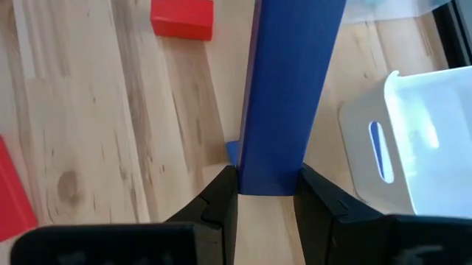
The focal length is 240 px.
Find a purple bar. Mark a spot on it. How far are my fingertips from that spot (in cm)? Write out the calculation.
Where the fingertips would meet: at (263, 173), depth ≈ 10.9 cm
Purple bar: at (290, 96), depth ≈ 8.0 cm
Ahead = object depth − fingertip depth = 8.0 − 10.9 = -2.9 cm
Right of the fingertips ≈ 0.6 cm
Down from the fingertips ≈ -3.1 cm
Straight-line distance = √(ahead² + right² + down²) = √((-2.9)² + 0.6² + (-3.1)²) = 4.3 cm
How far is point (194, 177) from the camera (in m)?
0.24
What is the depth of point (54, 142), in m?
0.22
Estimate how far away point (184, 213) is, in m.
0.06
